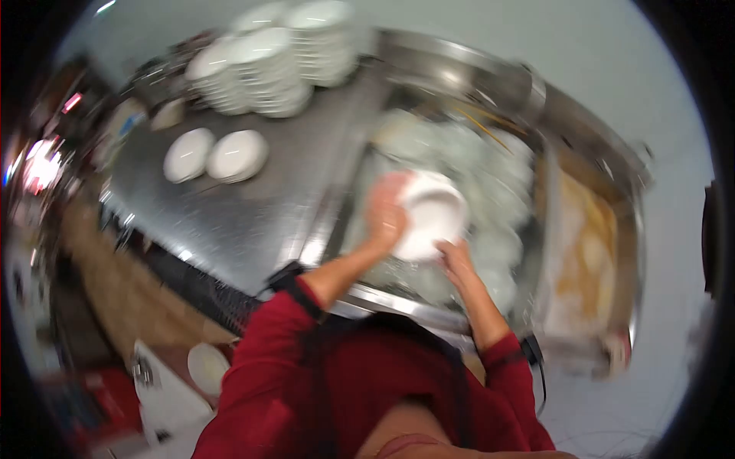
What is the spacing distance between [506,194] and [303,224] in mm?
522

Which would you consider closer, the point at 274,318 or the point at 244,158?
the point at 274,318

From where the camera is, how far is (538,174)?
0.504 m

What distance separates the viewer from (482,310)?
1.261 ft

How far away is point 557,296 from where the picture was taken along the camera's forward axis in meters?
0.496

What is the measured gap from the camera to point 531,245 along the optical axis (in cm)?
50.1

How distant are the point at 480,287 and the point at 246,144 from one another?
668mm

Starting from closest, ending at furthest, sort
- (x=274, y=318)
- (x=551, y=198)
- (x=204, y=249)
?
(x=274, y=318), (x=551, y=198), (x=204, y=249)

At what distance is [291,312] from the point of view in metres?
0.310

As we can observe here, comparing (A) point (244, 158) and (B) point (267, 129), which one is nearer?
(A) point (244, 158)

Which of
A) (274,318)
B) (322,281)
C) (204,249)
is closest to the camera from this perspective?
(274,318)

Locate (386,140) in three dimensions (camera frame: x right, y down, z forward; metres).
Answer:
(0.068, -0.269, 0.605)

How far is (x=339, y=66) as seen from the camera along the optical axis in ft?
1.847

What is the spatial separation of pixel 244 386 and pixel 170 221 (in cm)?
72.6

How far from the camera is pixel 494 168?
1.842 feet

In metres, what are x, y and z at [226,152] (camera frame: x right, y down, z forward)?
(-0.379, -0.241, 0.548)

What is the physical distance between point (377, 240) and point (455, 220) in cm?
19.7

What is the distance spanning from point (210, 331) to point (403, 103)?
1.660m

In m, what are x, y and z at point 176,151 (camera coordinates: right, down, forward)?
(-0.597, -0.284, 0.545)

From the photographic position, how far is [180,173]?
539 millimetres

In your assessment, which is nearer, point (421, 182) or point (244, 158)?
point (421, 182)

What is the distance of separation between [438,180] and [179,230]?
2.577ft

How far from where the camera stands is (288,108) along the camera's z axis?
1.829 feet
